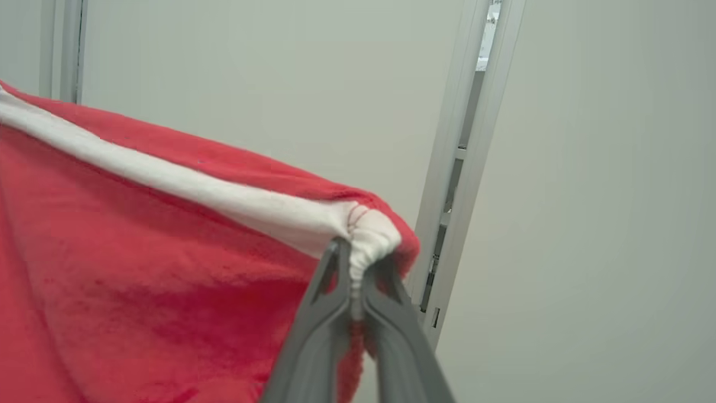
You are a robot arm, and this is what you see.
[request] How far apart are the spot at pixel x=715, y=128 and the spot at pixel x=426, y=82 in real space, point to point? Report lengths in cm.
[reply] Around 37.5 centimeters.
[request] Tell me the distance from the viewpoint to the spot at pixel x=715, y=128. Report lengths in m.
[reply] Around 0.468 meters.
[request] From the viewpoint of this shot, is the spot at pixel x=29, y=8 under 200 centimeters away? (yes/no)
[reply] Yes.
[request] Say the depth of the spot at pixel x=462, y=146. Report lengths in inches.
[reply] Around 23.7 inches.
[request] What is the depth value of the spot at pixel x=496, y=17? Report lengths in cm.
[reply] Around 57.4 centimeters.
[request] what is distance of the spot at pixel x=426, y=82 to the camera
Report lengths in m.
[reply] Around 0.616 meters.
